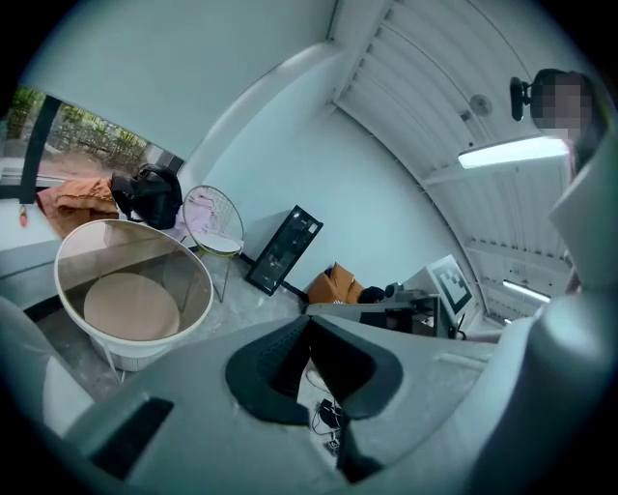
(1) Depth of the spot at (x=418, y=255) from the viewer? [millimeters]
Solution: 2393 mm
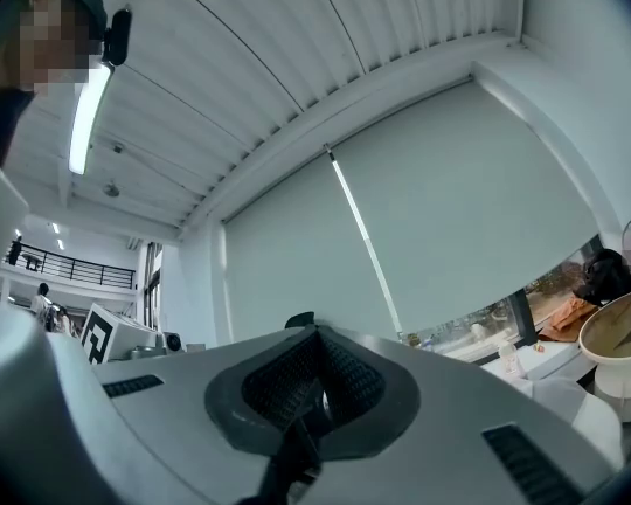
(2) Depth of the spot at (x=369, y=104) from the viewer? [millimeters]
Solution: 1321 mm
